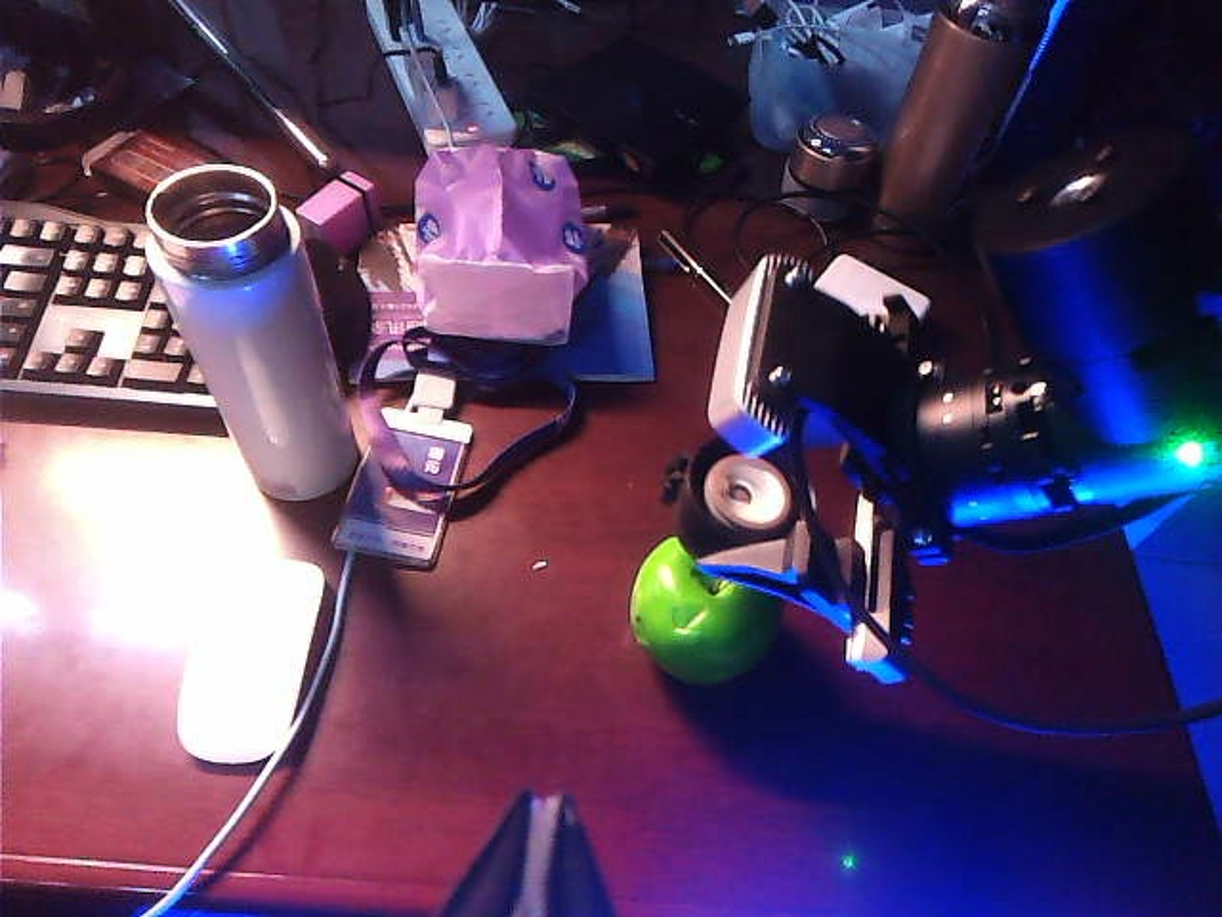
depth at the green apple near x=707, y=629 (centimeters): 43.5
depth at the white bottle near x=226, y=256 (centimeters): 38.5
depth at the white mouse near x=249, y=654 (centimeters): 46.2
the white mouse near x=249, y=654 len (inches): 4.2
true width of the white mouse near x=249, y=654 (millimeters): 61
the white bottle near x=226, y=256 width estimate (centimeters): 6.5
